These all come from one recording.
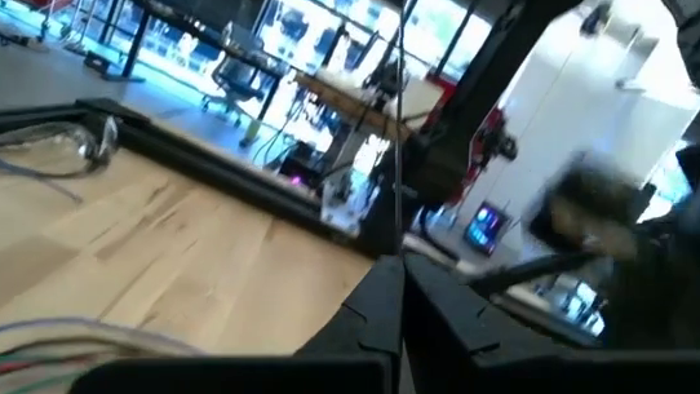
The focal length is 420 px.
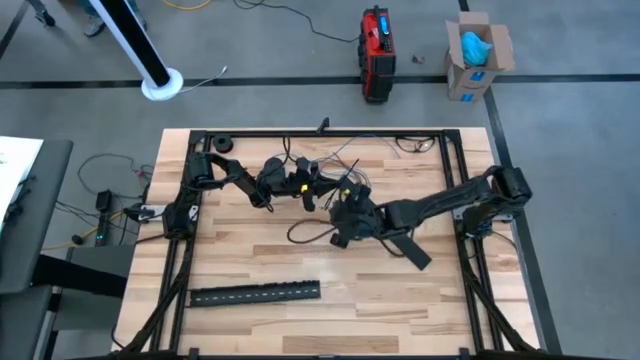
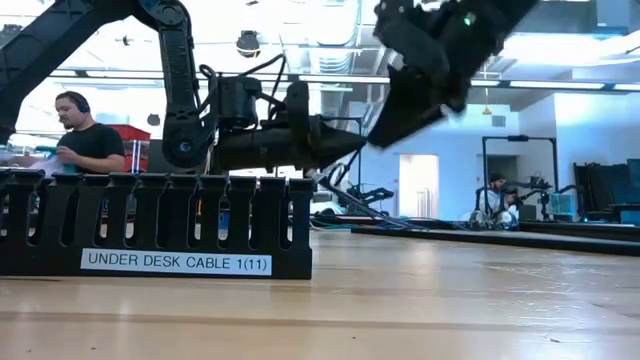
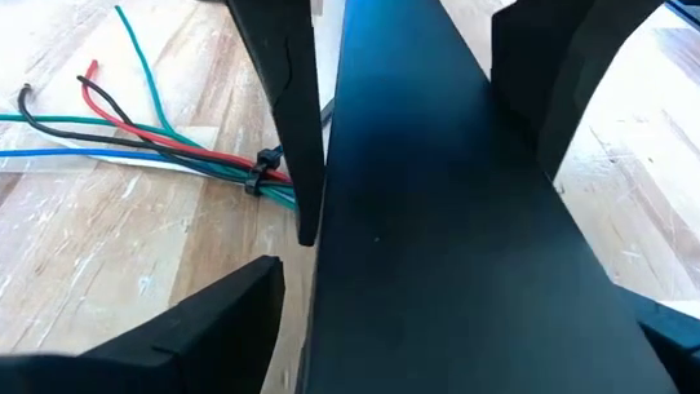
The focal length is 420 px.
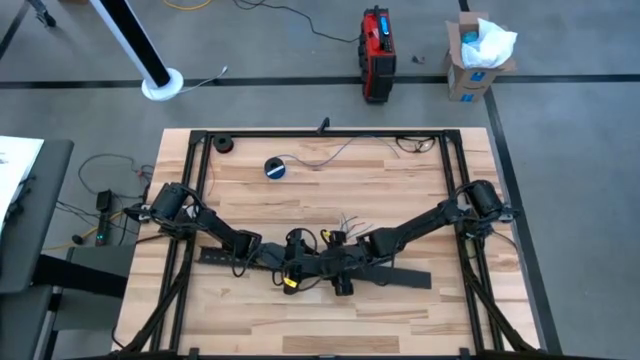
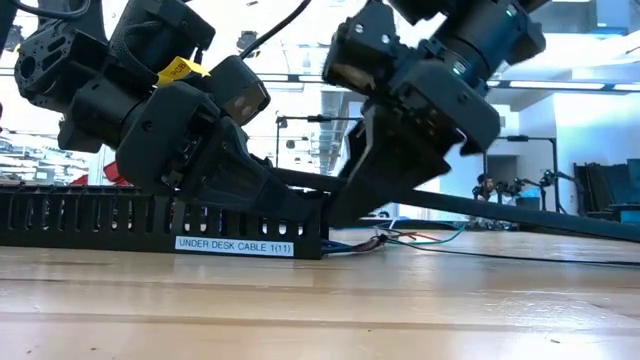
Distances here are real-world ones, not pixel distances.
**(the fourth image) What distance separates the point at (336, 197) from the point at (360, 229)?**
approx 0.01 meters

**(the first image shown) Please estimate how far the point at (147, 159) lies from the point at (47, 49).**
Close to 4.24 meters.

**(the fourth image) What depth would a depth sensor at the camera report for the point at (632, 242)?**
Approximately 0.16 meters.

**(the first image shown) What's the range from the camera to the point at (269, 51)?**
4.37 meters.

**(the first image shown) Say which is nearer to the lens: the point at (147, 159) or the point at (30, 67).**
The point at (147, 159).

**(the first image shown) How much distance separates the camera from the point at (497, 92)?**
Approximately 0.45 meters.

